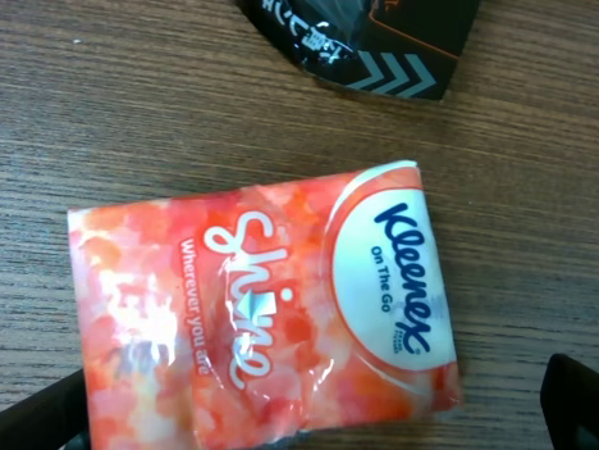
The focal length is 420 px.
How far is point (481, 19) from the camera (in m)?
0.133
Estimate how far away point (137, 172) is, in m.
0.109
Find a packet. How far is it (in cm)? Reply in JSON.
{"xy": [265, 328], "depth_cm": 7.8}
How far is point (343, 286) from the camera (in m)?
0.080
